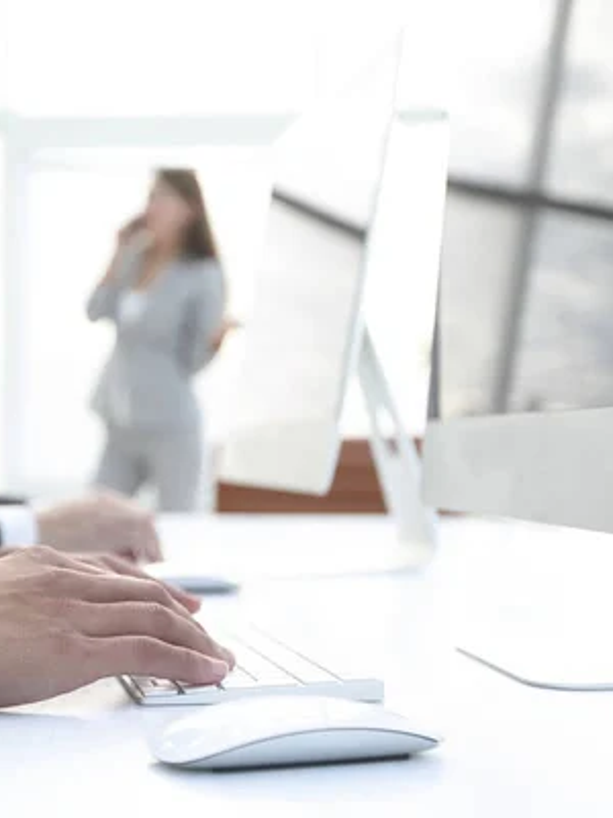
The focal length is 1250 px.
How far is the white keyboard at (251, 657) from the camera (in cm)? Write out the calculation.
Endpoints: (121, 686), (382, 680)
True span ≈ 13.2 cm
Apparent span = √((382 − 121)² + (686 − 680)²) = 261 px
Depth = focal length × true span ÷ apparent span = 1250 × 13.2 ÷ 261 = 63.2 cm
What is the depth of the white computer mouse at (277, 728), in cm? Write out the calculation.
Endpoints: (150, 750), (433, 732)
True span ≈ 11.4 cm
Apparent span = √((433 − 150)² + (750 − 732)²) = 284 px
Depth = focal length × true span ÷ apparent span = 1250 × 11.4 ÷ 284 = 50.2 cm
